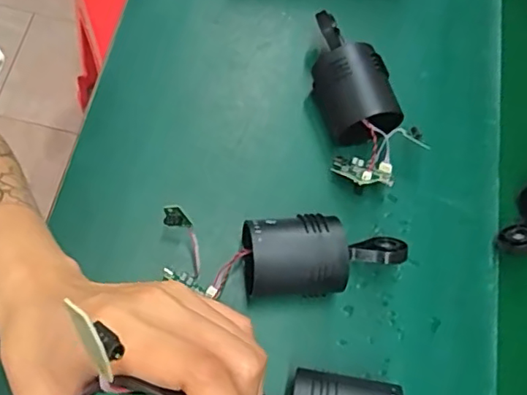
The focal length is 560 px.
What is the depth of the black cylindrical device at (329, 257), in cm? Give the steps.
Edges: (243, 258), (407, 251)
True size ≈ 11.6 cm
Size in pixels = sqrt((407 - 243)^2 + (258 - 251)^2) = 164 px
Distance from the camera = focal length * true size / size in pixels = 560 * 11.6 / 164 = 39.6 cm
